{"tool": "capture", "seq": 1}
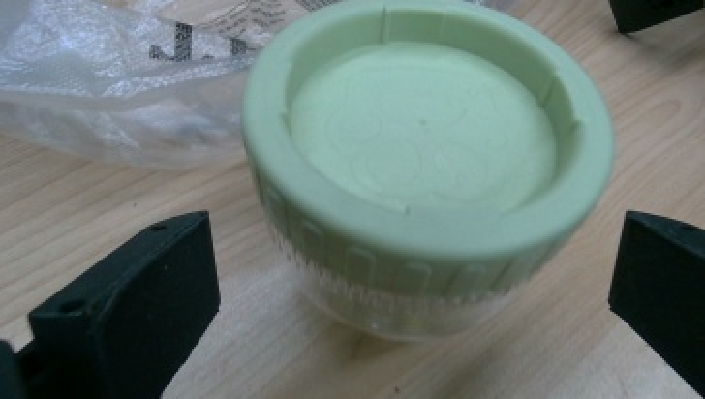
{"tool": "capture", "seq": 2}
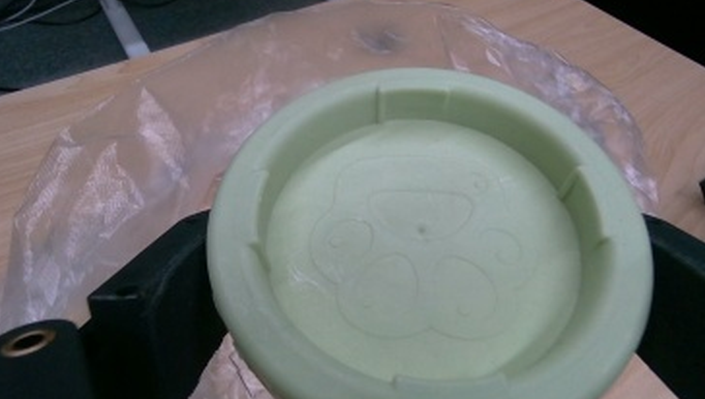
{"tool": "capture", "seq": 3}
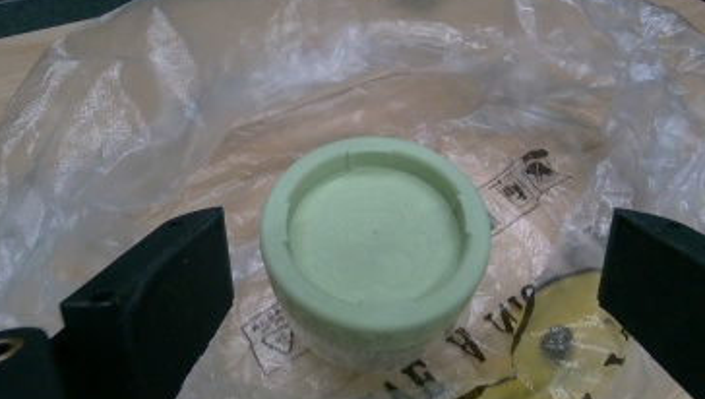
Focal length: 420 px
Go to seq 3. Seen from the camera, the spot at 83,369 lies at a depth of 6.2 cm.
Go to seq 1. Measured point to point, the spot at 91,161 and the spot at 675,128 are 28.8 cm apart.
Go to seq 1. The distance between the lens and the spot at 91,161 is 17.8 cm.
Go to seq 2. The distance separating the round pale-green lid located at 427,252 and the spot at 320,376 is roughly 3.1 cm.
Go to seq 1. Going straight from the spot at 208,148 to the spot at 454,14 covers 11.5 cm.
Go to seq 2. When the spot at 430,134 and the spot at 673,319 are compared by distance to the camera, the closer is the spot at 673,319.
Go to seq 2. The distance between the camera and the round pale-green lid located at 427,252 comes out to 7.9 cm.
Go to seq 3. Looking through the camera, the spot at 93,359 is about 6.2 cm away.
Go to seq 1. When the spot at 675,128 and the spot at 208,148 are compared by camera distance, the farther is the spot at 675,128.
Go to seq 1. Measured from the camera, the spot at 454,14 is 13.6 cm away.
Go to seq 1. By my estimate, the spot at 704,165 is 20.6 cm from the camera.
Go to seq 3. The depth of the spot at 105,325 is 6.1 cm.
